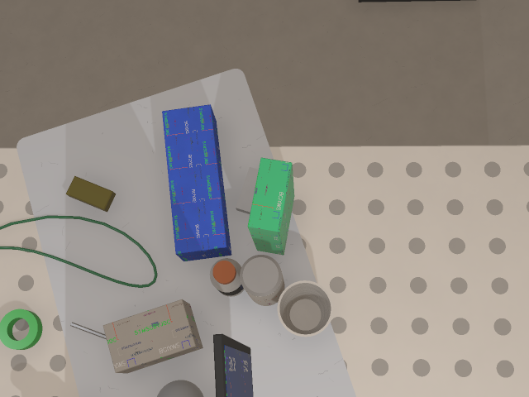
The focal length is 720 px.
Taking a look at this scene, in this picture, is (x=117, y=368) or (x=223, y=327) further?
(x=223, y=327)

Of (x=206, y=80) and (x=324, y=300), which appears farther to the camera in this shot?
(x=206, y=80)

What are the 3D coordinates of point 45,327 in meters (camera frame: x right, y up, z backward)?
(-0.315, -0.186, -1.037)

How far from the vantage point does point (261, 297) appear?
0.908 metres

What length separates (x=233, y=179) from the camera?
1.073 m

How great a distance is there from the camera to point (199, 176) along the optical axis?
100.5cm

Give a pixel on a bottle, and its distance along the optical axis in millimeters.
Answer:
(226,277), 944 millimeters

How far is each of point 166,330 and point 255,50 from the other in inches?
51.32

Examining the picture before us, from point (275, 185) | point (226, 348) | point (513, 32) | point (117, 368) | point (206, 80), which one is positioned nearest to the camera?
point (226, 348)

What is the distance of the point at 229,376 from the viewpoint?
24.98 inches

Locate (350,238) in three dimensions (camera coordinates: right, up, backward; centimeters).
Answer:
(12.4, -5.8, -104.2)

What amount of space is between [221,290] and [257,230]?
0.418 ft

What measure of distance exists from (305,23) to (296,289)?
132.8 centimetres

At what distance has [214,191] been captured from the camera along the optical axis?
3.277 ft

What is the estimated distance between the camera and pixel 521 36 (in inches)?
81.41

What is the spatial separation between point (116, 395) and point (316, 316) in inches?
11.89

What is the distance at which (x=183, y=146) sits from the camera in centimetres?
101.7

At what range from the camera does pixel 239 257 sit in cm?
104.4
